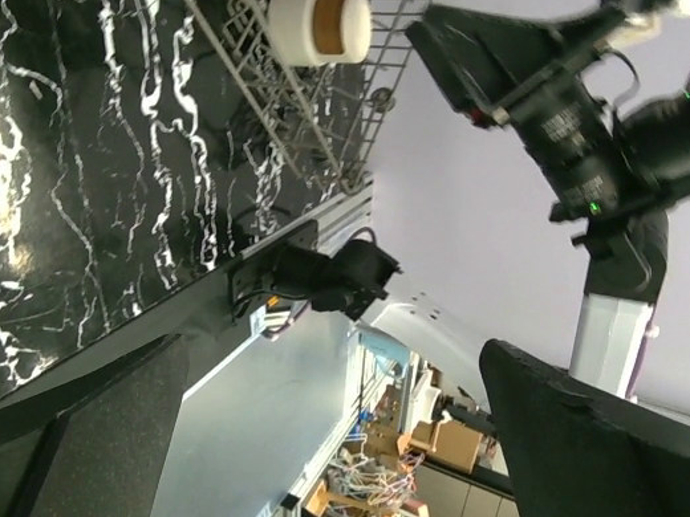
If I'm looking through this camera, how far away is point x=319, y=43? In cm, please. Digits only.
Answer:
50.7
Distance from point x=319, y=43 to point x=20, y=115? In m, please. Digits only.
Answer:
0.281
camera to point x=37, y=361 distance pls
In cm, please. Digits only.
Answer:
38.0
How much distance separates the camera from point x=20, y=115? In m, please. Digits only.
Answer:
0.330
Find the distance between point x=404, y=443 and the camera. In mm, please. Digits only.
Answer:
3949
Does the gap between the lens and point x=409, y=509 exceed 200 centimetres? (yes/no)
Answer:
Yes.
